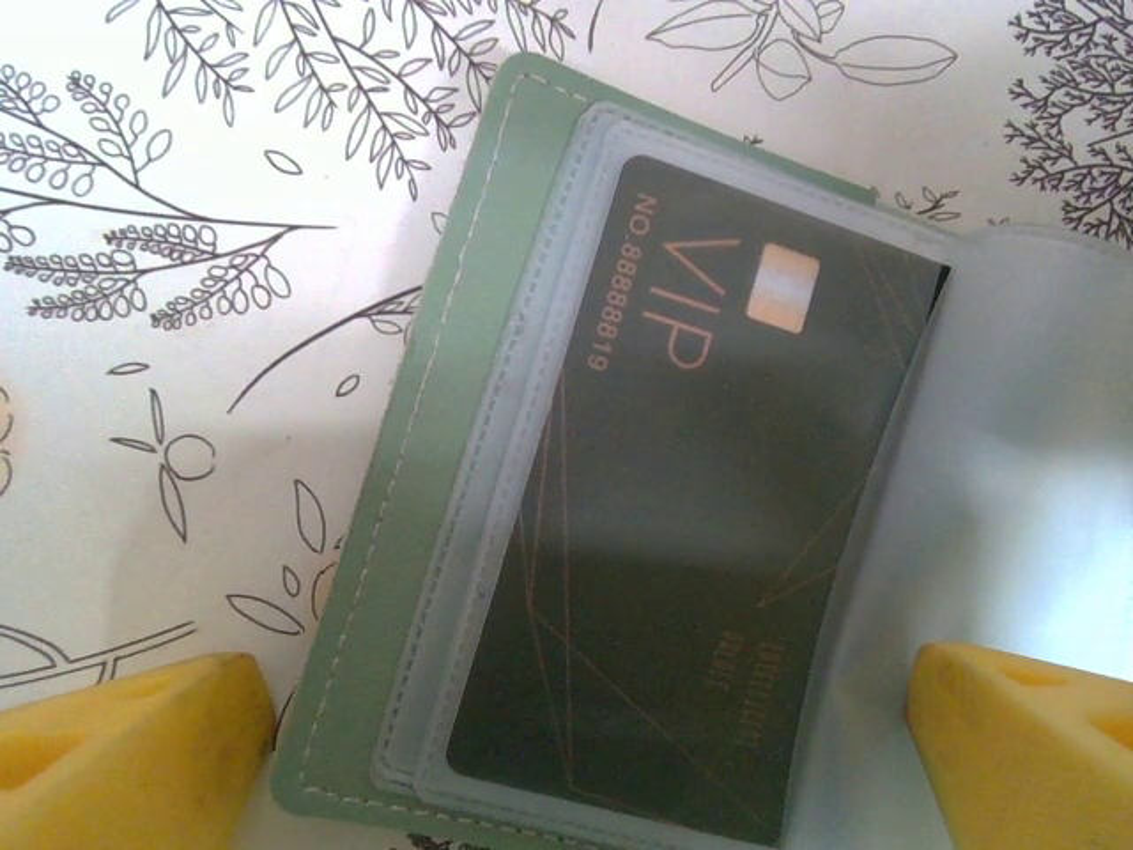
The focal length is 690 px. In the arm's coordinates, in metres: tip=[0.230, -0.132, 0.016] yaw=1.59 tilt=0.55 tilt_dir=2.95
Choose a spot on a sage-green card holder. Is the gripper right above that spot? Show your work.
Sage-green card holder: at (670, 323)
Spot straight below the gripper: (585, 678)
Offset right in the image: about 0.012 m
Offset up in the image: about 0.049 m
Image right, in the arm's axes = (cos(yaw), sin(yaw)) = (cos(1.59), sin(1.59)) = (-0.019, 1.000)
Image up, in the arm's axes = (-sin(yaw), cos(yaw)) = (-1.000, -0.019)
Move = offset right * image right + offset up * image up = 0.012 * (-0.019, 1.000) + 0.049 * (-1.000, -0.019) = (-0.049, 0.011) m
Goal = tip + move = (0.230, -0.132) + (-0.049, 0.011) = (0.181, -0.121) m
Length of the move = sqrt((-0.049)^2 + 0.011^2) = 0.050 m
Lined up (within 0.02 m)? 0.050 >= 0.02, so no
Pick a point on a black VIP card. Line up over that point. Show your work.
Black VIP card: at (746, 337)
Spot straight below the gripper: (585, 678)
Offset right in the image: about 0.023 m
Offset up in the image: about 0.047 m
Image right, in the arm's axes = (cos(yaw), sin(yaw)) = (cos(1.59), sin(1.59)) = (-0.019, 1.000)
Image up, in the arm's axes = (-sin(yaw), cos(yaw)) = (-1.000, -0.019)
Move = offset right * image right + offset up * image up = 0.023 * (-0.019, 1.000) + 0.047 * (-1.000, -0.019) = (-0.047, 0.022) m
Goal = tip + move = (0.230, -0.132) + (-0.047, 0.022) = (0.183, -0.110) m
Length of the move = sqrt((-0.047)^2 + 0.022^2) = 0.052 m
Already lined up (within 0.02 m)? 0.052 >= 0.02, so no
